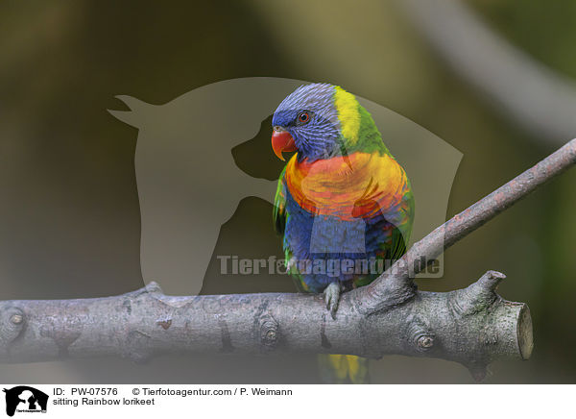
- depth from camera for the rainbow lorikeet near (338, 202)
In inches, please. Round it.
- 15 in.
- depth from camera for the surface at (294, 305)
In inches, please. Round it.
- 13 in.
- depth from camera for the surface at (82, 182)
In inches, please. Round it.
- 17 in.
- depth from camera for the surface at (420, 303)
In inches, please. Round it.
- 12 in.
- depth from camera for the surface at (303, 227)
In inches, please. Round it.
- 16 in.
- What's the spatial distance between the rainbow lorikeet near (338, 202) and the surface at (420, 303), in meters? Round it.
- 0.09 m.
